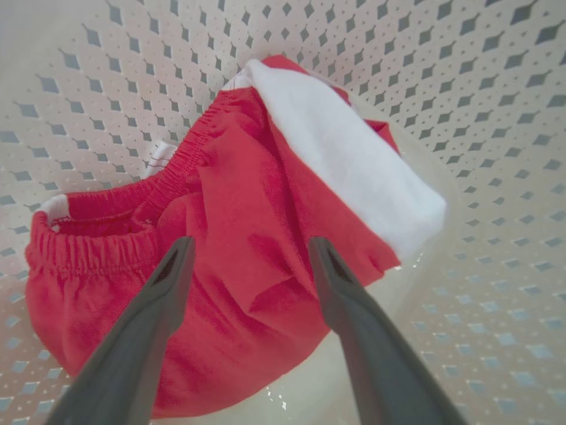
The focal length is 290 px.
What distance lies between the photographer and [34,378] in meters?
0.152

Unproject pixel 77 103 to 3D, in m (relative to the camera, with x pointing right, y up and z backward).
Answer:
(-0.097, 0.052, -0.123)

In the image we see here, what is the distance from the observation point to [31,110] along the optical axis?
0.108m

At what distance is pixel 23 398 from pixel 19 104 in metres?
0.157

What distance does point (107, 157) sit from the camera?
0.159 meters

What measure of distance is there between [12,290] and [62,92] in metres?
0.120

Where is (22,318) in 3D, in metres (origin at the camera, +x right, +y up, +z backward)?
(-0.158, -0.065, -0.156)

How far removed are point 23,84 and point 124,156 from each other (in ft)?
0.233

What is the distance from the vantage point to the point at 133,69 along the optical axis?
13.3 cm

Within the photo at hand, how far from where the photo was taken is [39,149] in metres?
0.122

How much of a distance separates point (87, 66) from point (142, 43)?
2.8cm

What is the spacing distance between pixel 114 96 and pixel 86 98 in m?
0.014

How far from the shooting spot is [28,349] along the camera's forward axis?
156 mm

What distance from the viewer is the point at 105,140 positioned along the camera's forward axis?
5.90 inches

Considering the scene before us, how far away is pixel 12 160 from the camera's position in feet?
0.374

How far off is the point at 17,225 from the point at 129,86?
9.4 cm

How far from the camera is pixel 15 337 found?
0.493 feet

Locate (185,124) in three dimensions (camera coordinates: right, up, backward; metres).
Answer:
(-0.065, 0.059, -0.185)
